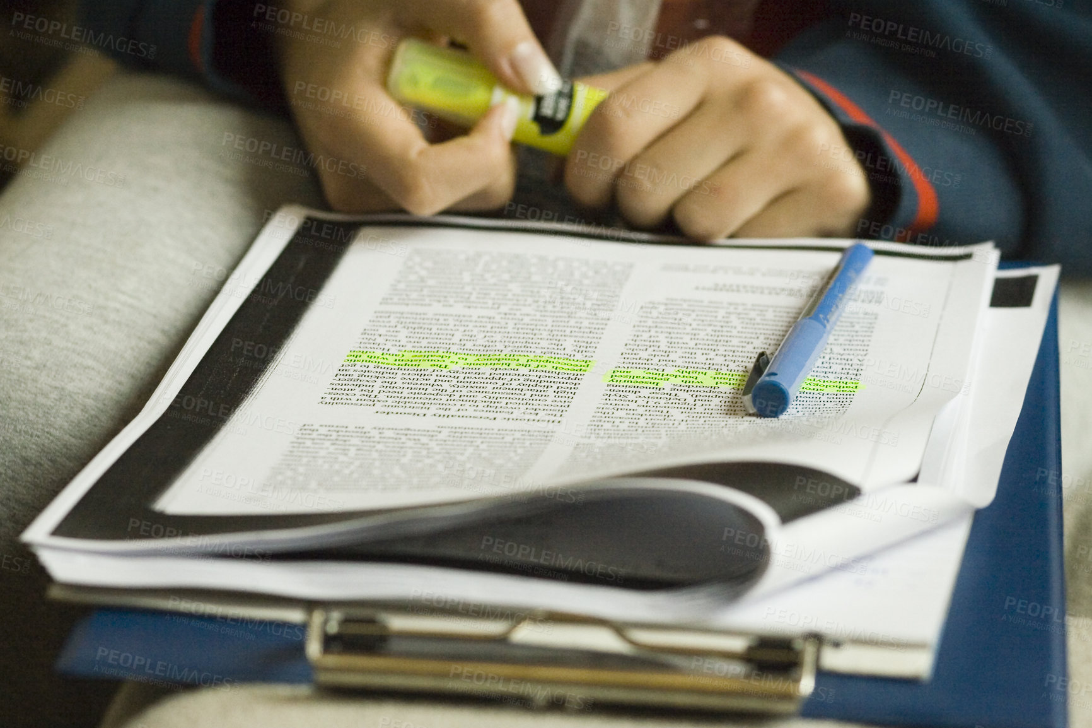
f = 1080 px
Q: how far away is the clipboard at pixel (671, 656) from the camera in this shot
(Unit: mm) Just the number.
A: 255
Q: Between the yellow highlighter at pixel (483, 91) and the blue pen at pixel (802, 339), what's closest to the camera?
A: blue pen
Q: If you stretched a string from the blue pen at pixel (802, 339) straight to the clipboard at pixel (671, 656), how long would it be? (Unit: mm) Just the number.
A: 116
